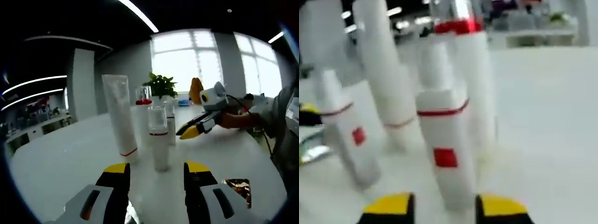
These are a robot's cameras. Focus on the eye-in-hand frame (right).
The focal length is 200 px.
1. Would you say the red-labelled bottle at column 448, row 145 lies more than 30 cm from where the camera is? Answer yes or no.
no
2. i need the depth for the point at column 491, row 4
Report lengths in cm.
approximately 422.0 cm
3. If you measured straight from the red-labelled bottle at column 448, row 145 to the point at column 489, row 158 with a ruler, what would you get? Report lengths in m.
approximately 0.097 m
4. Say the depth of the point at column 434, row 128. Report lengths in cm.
approximately 11.5 cm
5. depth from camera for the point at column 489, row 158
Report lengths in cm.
approximately 20.2 cm
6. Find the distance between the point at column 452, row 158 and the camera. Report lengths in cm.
approximately 12.4 cm
